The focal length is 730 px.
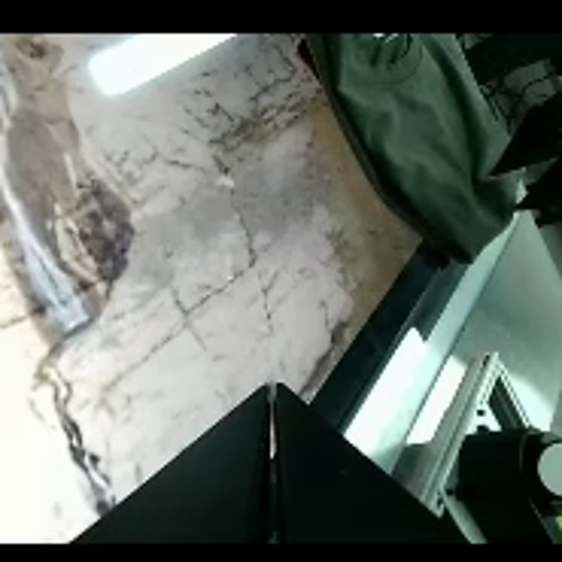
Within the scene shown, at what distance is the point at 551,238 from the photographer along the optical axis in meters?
3.227

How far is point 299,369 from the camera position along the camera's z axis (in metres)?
0.672

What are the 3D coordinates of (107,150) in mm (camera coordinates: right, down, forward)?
(-133, -100, 560)

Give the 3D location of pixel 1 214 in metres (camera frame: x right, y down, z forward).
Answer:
(-0.185, -0.044, 0.481)

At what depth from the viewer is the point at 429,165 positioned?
87.3 centimetres

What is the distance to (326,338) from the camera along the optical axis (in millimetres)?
712

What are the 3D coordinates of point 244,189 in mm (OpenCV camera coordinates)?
(-33, -83, 669)

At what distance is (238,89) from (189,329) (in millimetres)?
249

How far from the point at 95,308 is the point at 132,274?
44 mm

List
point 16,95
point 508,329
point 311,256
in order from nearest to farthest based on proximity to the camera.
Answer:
point 16,95 → point 311,256 → point 508,329

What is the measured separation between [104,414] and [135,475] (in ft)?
0.162

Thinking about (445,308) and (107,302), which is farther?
(445,308)

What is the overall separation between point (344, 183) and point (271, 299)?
19.3 cm

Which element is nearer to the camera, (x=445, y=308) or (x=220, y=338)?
(x=220, y=338)

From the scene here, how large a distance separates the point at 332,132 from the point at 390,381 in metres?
0.276

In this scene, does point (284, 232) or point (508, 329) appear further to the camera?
point (508, 329)

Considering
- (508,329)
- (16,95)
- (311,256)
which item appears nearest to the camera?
(16,95)

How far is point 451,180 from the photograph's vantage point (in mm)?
903

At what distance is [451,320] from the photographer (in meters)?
0.900

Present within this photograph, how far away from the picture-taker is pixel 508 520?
0.742 meters

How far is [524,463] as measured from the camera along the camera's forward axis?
29.23 inches

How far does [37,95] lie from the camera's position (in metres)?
0.524

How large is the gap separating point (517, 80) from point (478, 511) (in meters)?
2.776
